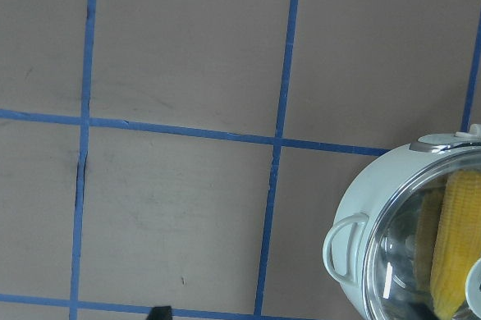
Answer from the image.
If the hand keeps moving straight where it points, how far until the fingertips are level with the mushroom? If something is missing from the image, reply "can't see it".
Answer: can't see it
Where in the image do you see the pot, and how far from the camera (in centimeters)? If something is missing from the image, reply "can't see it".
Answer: (x=353, y=217), 38.4 centimeters
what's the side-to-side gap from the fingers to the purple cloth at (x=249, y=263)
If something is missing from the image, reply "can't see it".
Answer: can't see it
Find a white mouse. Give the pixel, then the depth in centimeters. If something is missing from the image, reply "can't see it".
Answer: can't see it
